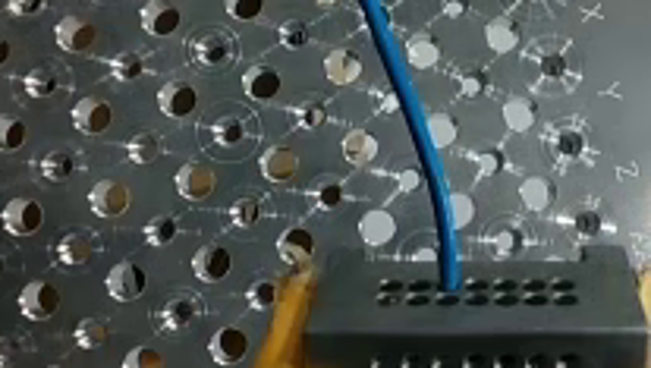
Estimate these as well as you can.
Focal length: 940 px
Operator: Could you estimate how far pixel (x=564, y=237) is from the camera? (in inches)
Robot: Roughly 8.8 inches from the viewpoint.
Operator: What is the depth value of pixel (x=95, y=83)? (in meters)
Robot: 0.235 meters, roughly.
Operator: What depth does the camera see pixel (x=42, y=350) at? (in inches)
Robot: Around 9.2 inches.
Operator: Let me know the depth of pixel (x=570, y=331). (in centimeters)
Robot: Maybe 10.5 centimeters.
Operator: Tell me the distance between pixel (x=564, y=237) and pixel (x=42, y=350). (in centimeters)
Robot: Best guess: 12.6 centimeters.
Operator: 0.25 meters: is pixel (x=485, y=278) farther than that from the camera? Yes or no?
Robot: no
